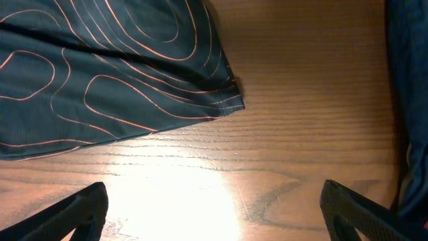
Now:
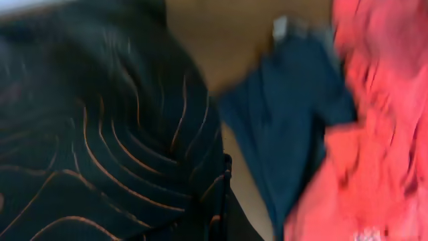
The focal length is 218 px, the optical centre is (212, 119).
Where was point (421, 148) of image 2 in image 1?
out of view
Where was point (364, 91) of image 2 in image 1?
out of view
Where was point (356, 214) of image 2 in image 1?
out of view
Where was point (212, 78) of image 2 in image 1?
out of view
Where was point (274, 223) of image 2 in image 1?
[414, 177]
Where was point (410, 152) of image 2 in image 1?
out of view
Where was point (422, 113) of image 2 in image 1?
out of view
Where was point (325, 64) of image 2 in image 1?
out of view
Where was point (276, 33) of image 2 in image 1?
out of view
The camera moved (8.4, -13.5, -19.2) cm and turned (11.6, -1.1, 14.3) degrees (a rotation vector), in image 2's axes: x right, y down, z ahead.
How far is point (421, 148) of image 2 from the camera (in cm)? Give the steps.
In image 1: out of view, so can't triangulate
Depth by eye ≈ 35.5 cm
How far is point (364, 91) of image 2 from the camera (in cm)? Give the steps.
In image 1: out of view, so can't triangulate
Depth by eye ≈ 37.6 cm
